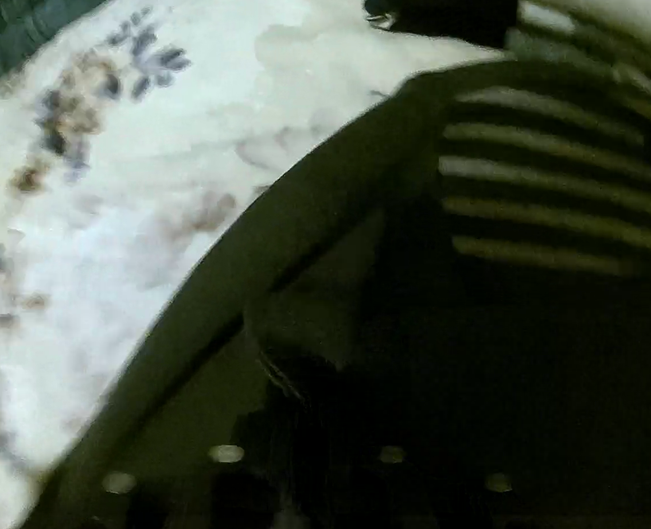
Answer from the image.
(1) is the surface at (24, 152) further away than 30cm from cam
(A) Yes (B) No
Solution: B
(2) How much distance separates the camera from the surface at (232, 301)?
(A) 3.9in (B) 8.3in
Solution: A
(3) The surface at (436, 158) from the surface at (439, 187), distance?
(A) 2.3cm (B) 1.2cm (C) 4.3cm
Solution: B
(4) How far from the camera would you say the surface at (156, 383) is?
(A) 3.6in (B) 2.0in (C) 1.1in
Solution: A
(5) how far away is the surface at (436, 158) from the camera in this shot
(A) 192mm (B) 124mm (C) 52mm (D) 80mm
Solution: B
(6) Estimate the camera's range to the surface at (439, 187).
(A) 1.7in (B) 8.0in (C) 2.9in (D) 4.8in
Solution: D
